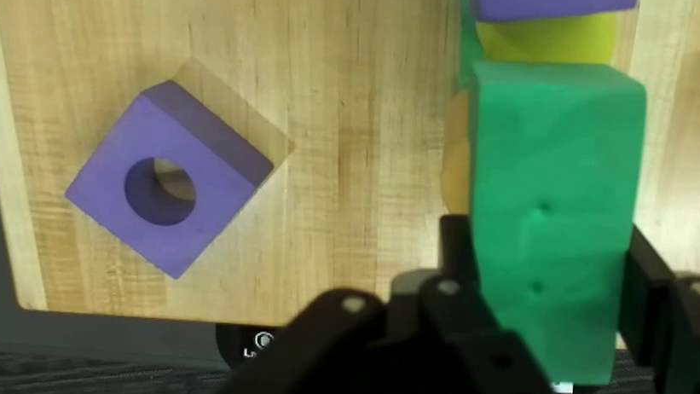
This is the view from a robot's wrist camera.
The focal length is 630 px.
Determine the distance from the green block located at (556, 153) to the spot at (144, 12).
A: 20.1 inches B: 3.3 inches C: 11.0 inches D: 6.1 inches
C
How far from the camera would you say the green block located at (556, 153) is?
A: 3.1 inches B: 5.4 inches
B
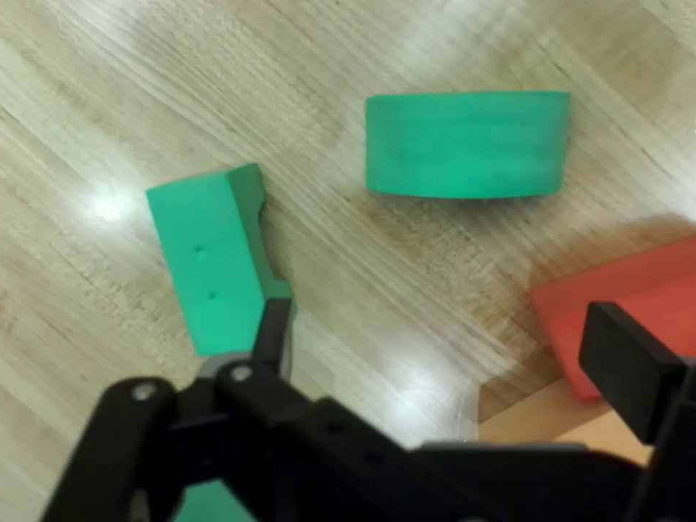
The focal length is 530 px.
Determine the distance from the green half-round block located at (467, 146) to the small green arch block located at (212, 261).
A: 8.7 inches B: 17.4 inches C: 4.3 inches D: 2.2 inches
C
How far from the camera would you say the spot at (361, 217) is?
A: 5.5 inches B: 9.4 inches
B
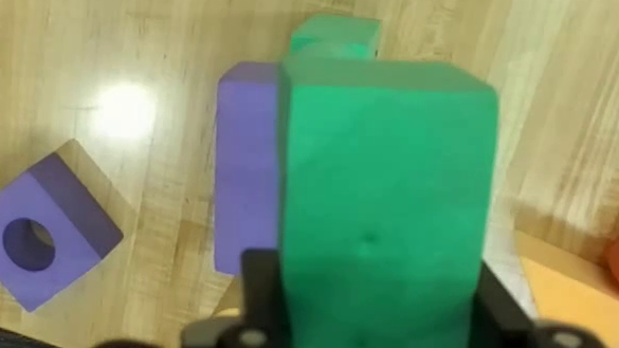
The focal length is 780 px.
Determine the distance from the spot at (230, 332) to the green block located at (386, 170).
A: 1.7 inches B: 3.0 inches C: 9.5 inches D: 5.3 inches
A
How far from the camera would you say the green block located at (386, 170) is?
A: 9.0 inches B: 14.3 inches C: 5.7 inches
C
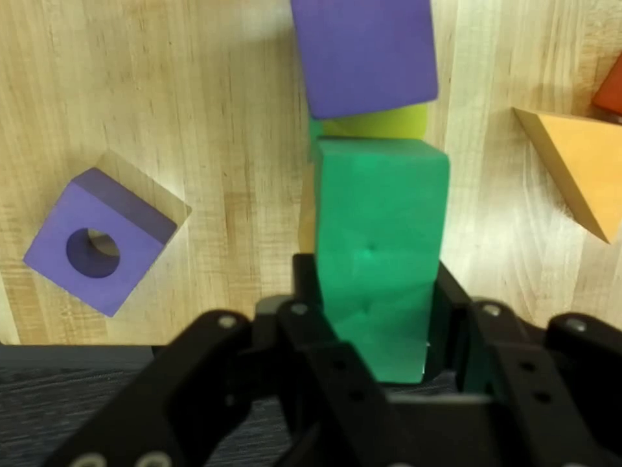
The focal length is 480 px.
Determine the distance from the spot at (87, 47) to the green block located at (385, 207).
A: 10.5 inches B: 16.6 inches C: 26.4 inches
A
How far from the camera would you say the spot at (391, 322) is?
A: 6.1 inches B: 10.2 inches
A
